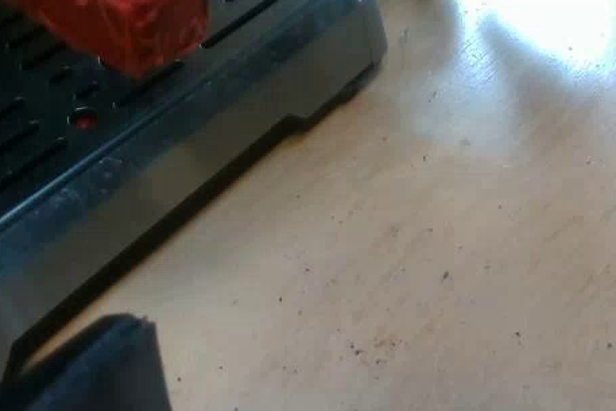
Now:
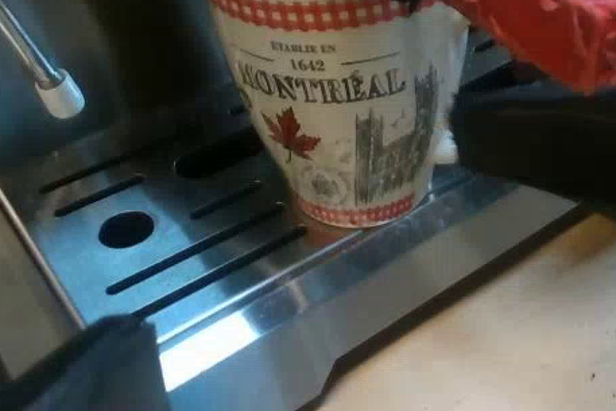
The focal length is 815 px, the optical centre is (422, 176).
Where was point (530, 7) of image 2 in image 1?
[66, 2]
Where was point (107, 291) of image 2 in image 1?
out of view
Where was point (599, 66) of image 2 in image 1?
[137, 52]
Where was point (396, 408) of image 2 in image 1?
hidden
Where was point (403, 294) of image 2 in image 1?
[75, 263]
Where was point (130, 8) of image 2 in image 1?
out of view
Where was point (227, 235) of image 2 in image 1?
out of view
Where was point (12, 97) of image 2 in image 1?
out of view
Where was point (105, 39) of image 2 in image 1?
out of view
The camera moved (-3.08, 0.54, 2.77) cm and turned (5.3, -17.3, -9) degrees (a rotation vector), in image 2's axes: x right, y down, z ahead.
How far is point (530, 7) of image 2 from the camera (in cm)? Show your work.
In image 1: (66, 2)
Lens distortion: small
Corrected for the turn = (66, 2) rotated by (-5.3, 17.3, 9) degrees = (357, 59)
Parallax in x = 357 - 530 = -173 px
Pixels from centre = 357 - 422 = -65 px
Depth = (focal length * move right - pixels from centre * move ahead) / parallax = (815 * (-3.08) - (-65) * 2.77) / (-173) = (-2510.2 - (-180.05)) / (-173) = -2330.15 / (-173) = 13.5 cm
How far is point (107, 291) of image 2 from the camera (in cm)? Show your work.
In image 1: out of view, so can't triangulate
Estimated depth ~ 26.4 cm
